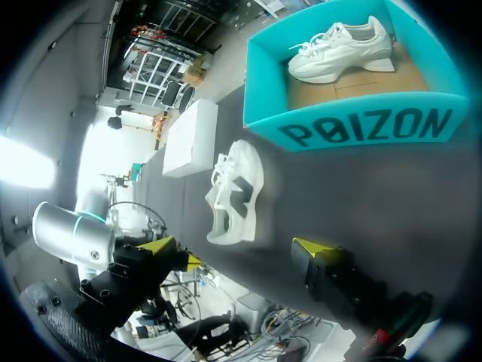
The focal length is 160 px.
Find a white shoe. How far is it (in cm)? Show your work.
Location: (238, 176)
Edge pixels: (225, 244), (242, 140)
Size in the image = sqrt((242 - 225)^2 + (244 - 140)^2) = 105 px
Real size ≈ 28.0 cm
Distance from the camera = focal length * real size / size in the image = 160 * 28.0 / 105 = 42.7 cm
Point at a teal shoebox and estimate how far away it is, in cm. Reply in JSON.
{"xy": [266, 105], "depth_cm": 30.5}
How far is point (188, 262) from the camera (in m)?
0.312
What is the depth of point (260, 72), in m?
0.301
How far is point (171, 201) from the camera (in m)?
0.957
